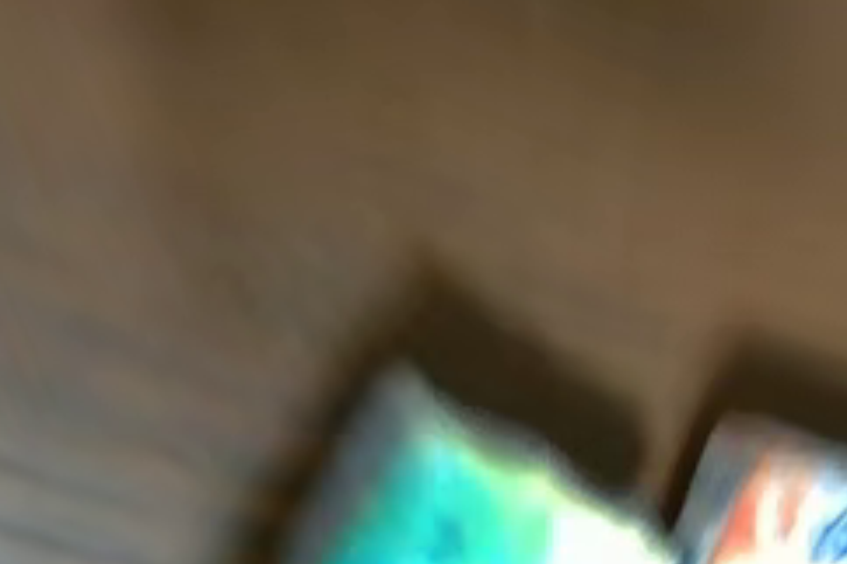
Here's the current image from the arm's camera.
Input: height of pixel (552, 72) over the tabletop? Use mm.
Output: 0 mm.
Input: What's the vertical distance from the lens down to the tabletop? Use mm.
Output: 185 mm.
